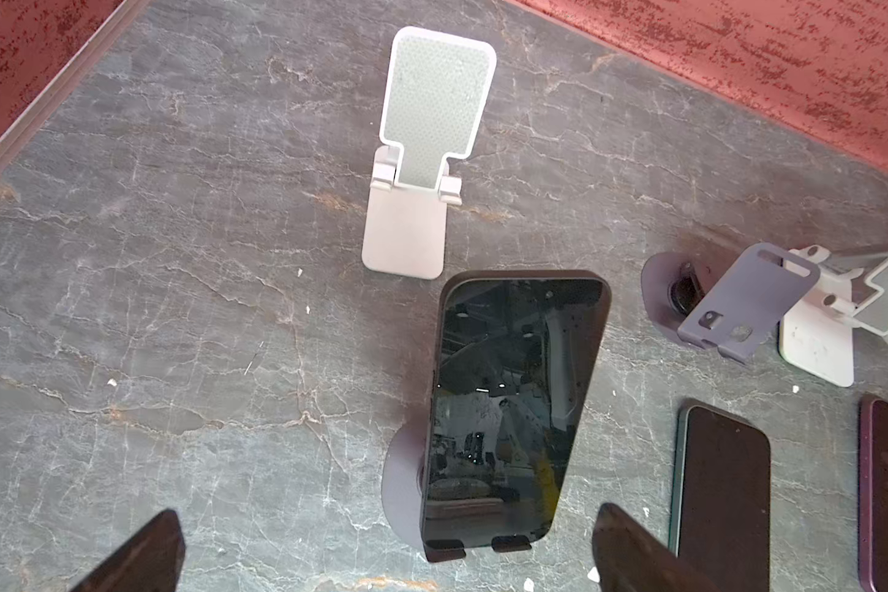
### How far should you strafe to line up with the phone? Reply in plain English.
Lining my fingers up with the phone takes a sideways move of 0.055 meters right.

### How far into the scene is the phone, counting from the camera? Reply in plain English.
The camera is separated from the phone by 0.187 meters.

